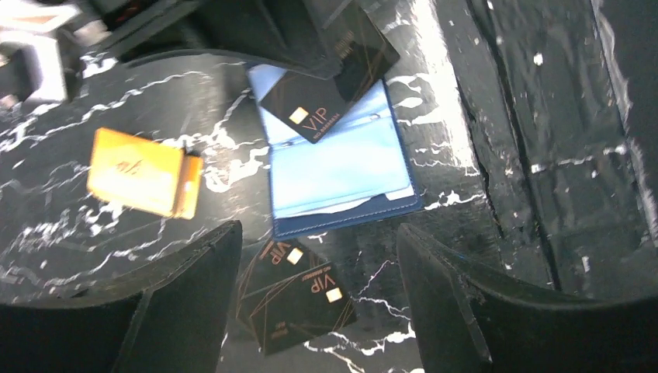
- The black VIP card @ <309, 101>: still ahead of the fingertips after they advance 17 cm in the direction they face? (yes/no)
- no
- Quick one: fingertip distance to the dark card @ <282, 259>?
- 14.0 cm
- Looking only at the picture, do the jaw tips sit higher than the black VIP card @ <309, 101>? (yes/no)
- no
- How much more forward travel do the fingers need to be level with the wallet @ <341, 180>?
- 7.0 cm
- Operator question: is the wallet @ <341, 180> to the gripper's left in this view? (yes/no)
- no
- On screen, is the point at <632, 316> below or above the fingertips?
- below
